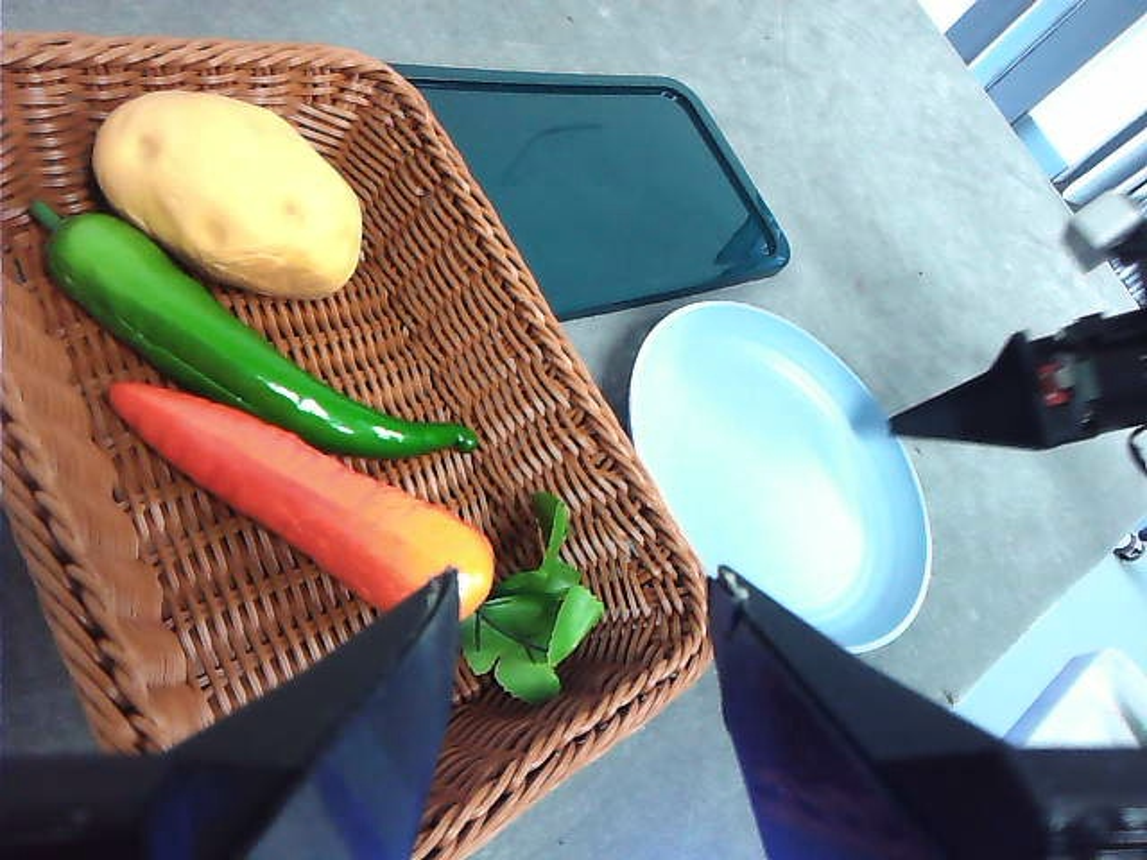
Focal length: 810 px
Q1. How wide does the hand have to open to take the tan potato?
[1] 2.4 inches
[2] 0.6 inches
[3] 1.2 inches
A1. [1]

